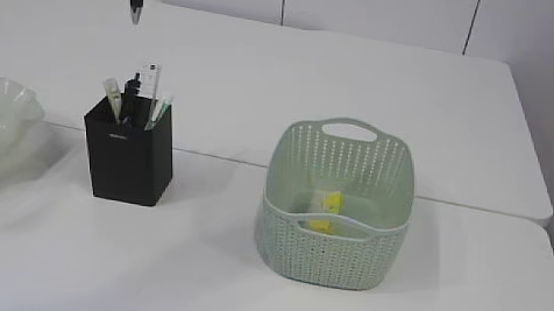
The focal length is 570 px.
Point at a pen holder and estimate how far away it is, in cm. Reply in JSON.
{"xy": [130, 160], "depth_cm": 63.9}
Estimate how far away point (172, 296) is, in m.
0.56
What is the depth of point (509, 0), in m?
1.13
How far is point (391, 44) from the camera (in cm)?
121.1
